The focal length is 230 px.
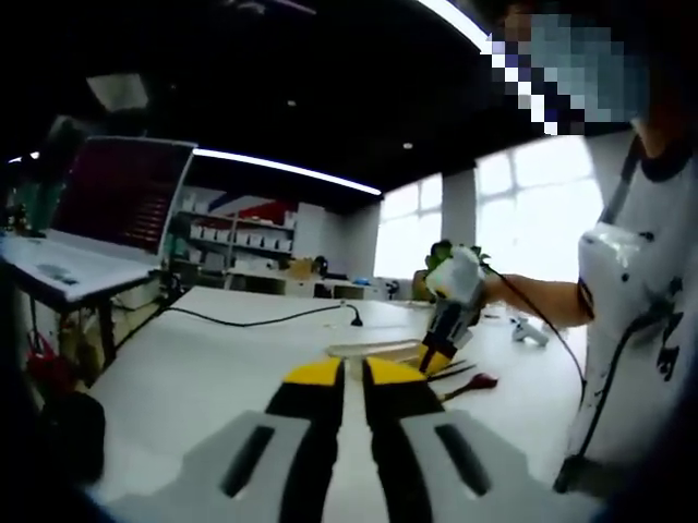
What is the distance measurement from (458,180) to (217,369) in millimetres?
3480

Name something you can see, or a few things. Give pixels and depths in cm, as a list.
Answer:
- white table [218, 360]: 26.7 cm

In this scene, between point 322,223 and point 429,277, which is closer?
point 429,277

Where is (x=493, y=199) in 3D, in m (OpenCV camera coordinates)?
(1.800, -0.767, 2.485)

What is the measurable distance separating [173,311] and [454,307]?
2.029 feet

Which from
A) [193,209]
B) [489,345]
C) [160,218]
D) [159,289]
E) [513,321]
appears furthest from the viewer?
[193,209]

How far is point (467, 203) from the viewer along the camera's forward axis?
2814mm

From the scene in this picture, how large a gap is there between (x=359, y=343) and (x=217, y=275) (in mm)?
4615

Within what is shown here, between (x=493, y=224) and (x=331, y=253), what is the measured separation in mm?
3827

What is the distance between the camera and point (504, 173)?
2334mm

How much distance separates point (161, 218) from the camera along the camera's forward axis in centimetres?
27.1

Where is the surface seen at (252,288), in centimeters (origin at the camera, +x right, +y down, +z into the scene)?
(-180.3, 51.3, 373.8)

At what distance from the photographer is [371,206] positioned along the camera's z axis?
5.047 metres

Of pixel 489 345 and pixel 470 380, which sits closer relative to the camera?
pixel 470 380

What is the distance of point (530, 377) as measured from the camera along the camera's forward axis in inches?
10.32

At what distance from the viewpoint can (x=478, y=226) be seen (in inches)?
104.54

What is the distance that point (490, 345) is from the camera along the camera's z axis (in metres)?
0.476

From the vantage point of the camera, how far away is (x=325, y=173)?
12.884 ft
